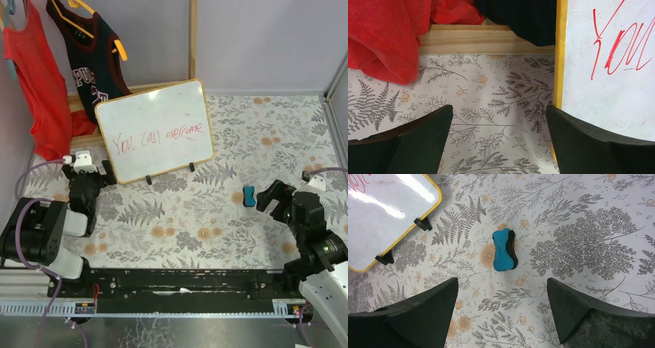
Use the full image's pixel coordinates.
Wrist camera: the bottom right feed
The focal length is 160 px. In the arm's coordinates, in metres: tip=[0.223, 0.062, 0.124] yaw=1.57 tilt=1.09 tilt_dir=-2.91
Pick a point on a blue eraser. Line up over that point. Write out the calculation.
Blue eraser: at (503, 249)
Spot straight below the gripper: (533, 284)
Gap right in the image ≈ -0.043 m
Gap up in the image ≈ 0.057 m
Image right, in the arm's axes = (cos(yaw), sin(yaw)) = (cos(1.57), sin(1.57)) = (0.001, 1.000)
Image up, in the arm's axes = (-sin(yaw), cos(yaw)) = (-1.000, 0.001)
Move = gap right · image right + gap up · image up = -0.043 · (0.001, 1.000) + 0.057 · (-1.000, 0.001) = (-0.057, -0.043) m
Goal = tip + move = (0.223, 0.062) + (-0.057, -0.043) = (0.166, 0.019) m
Length of the move = √((-0.057)² + (-0.043)²) = 0.071 m
Lined up to begin with (within 0.02 m)? 0.071 ≥ 0.02, so no
